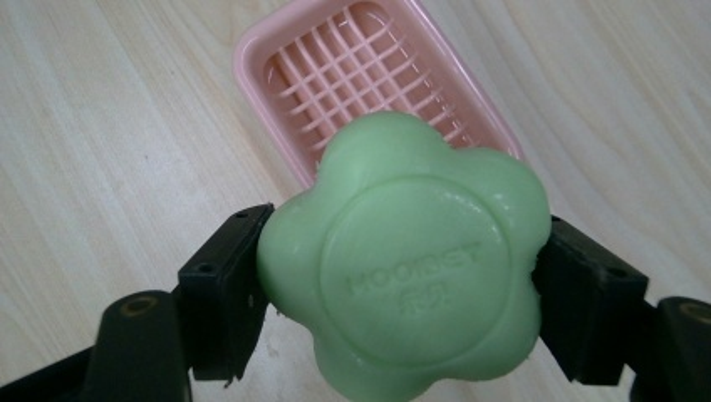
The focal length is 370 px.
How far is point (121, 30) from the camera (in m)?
0.189
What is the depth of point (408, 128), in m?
0.073
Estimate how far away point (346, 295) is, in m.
0.071
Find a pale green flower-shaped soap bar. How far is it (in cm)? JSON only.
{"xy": [398, 250], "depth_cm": 6.9}
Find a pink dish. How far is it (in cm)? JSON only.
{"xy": [341, 59], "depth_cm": 16.9}
